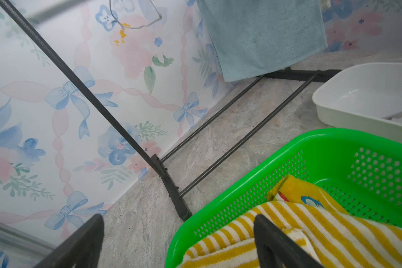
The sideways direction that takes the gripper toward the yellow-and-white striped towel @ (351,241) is right.
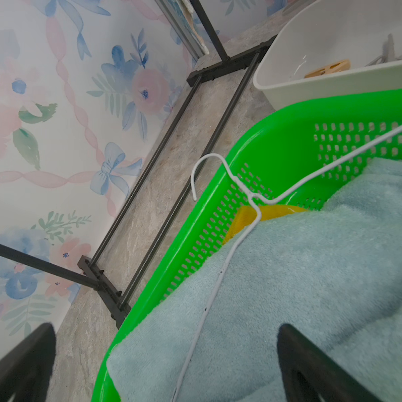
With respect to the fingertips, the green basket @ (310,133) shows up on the right side of the frame.
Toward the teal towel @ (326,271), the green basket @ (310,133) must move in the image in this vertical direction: down.
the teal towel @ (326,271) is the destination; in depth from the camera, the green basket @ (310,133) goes closer
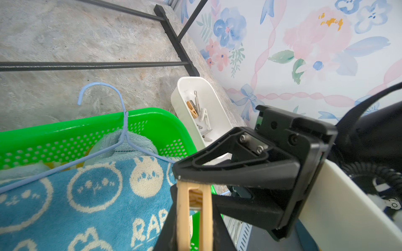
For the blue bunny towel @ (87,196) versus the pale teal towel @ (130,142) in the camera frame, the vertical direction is down.
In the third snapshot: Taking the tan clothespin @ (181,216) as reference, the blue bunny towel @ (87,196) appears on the left side in the photo.
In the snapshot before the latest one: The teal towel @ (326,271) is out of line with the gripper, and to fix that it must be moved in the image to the left.
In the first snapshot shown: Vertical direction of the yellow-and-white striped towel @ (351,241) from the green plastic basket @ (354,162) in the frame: down
